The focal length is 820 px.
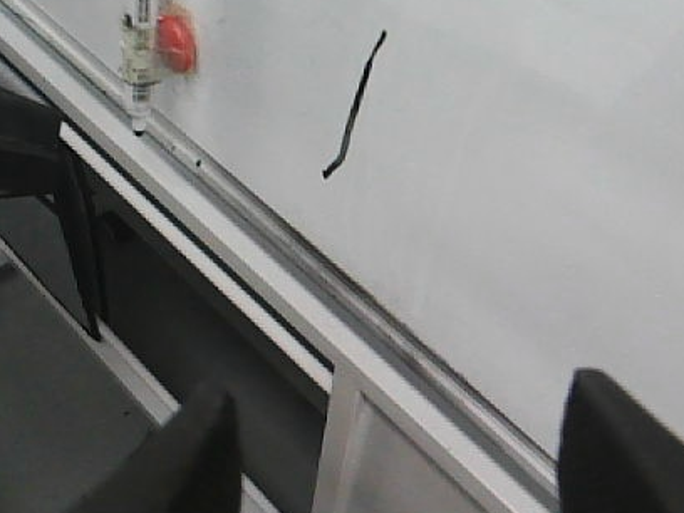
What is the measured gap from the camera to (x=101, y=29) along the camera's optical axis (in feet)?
1.476

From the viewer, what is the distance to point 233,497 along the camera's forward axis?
0.344 ft

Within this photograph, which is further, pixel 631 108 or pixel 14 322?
pixel 14 322

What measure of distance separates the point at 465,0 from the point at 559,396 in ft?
0.514

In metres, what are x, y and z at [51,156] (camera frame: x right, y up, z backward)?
(-0.134, 0.047, -0.393)

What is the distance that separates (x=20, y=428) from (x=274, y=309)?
864 millimetres

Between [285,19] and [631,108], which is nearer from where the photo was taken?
[631,108]

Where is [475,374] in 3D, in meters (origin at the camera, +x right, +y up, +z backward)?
(0.057, -0.051, -0.352)

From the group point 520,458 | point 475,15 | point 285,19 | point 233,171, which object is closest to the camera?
point 475,15

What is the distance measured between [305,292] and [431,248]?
0.133 metres

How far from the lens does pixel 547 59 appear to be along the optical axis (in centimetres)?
23.6

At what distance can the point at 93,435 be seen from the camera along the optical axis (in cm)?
123.0

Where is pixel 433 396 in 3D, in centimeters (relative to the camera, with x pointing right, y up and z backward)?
(4.6, -7.0, -41.4)

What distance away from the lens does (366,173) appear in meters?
0.335

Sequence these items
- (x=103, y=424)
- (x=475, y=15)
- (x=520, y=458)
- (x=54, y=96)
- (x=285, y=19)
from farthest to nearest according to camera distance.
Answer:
1. (x=103, y=424)
2. (x=54, y=96)
3. (x=520, y=458)
4. (x=285, y=19)
5. (x=475, y=15)

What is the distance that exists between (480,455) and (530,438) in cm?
5.3

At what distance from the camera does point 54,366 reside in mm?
1293

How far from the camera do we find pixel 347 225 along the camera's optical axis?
14.43 inches

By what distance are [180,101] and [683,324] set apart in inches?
10.93

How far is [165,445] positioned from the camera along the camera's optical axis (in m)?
0.094

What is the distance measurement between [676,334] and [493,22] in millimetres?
113

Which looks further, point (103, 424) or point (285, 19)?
point (103, 424)

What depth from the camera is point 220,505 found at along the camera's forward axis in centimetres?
9.9
